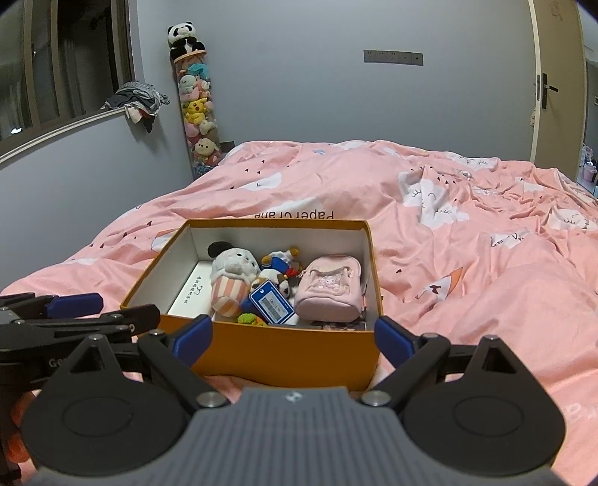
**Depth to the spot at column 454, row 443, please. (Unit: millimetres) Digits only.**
38

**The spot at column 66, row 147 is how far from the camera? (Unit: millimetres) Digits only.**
1010

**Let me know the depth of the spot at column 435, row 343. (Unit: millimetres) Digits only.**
83

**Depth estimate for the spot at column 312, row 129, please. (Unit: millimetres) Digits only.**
1925

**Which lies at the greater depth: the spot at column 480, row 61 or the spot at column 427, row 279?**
spot at column 480, row 61

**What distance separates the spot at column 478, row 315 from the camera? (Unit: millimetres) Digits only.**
248

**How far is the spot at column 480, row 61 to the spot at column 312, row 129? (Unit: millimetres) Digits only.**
1399

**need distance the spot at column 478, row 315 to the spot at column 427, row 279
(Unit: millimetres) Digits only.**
159

